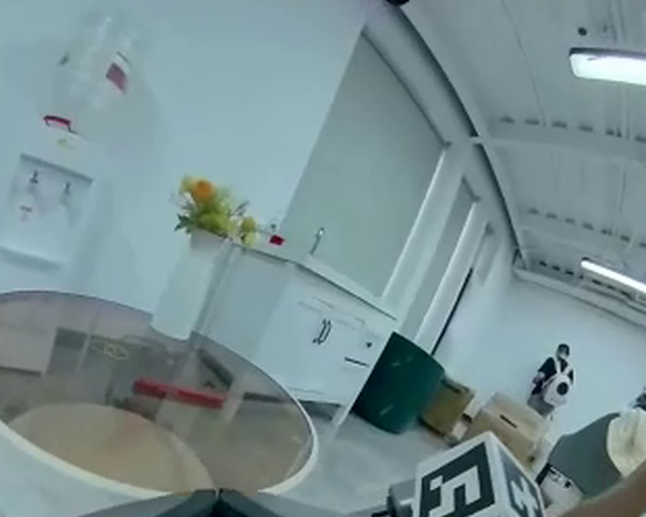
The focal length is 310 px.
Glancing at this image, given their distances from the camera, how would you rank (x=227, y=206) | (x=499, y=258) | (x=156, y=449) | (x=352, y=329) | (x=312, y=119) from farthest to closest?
(x=499, y=258) > (x=312, y=119) > (x=352, y=329) > (x=227, y=206) > (x=156, y=449)

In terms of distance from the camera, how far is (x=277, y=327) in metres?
1.277

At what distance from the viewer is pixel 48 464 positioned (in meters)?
0.135

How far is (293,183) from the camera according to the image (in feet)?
5.895

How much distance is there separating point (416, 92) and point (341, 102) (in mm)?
982

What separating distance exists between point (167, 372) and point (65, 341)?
16.6 centimetres

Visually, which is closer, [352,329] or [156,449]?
[156,449]

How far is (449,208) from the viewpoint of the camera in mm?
3126

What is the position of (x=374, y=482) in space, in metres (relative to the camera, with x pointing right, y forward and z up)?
(0.315, 1.312, -1.035)

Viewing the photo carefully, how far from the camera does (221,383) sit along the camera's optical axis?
0.491m

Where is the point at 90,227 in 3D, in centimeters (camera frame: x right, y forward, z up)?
(-92.7, 107.3, 17.5)

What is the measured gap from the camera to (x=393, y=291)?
9.784ft

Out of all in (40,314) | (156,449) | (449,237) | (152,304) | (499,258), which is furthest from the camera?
(499,258)

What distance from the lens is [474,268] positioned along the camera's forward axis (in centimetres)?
443.7

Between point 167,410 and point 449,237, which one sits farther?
point 449,237

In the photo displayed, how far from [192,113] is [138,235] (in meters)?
0.609

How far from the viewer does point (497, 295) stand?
4.901 meters

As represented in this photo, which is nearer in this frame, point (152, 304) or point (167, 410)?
point (167, 410)

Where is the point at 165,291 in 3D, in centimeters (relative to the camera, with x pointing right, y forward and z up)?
(-32.6, 60.2, -6.1)

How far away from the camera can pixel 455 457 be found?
0.180m

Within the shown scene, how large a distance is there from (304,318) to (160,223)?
0.774 meters

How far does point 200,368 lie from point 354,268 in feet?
6.805

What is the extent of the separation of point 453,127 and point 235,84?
7.616ft
